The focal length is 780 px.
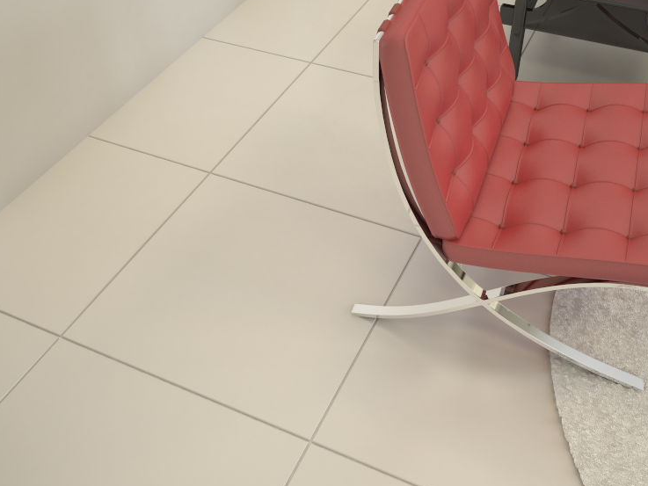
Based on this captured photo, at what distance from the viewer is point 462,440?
1734 millimetres

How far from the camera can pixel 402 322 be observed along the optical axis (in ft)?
6.46

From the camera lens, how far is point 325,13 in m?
3.11

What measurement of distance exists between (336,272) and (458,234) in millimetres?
493

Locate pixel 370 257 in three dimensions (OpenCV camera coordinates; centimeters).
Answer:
(13, 4, 213)

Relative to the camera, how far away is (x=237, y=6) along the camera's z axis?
10.4 feet

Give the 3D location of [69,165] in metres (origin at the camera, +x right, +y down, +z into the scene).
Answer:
(-0.81, -0.25, 2.46)

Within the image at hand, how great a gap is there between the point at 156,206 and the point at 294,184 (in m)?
0.42

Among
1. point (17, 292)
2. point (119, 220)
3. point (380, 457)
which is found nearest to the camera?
point (380, 457)

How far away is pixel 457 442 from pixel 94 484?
30.7 inches

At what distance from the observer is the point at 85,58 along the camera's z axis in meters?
2.44

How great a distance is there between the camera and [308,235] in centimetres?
220

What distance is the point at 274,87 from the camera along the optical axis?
274 centimetres

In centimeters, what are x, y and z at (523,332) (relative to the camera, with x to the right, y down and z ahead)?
(46, 21, 181)

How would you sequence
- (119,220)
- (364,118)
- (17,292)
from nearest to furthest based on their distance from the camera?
(17,292) → (119,220) → (364,118)

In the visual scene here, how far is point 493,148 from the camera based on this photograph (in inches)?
74.6

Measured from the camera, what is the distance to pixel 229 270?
2.12 meters

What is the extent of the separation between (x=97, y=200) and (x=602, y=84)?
4.87 feet

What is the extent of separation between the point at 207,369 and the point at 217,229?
48cm

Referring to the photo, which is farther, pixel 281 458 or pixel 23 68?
pixel 23 68

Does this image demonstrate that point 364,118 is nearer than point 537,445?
No

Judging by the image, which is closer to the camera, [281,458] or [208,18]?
[281,458]

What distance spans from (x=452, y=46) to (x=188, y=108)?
1.28 meters
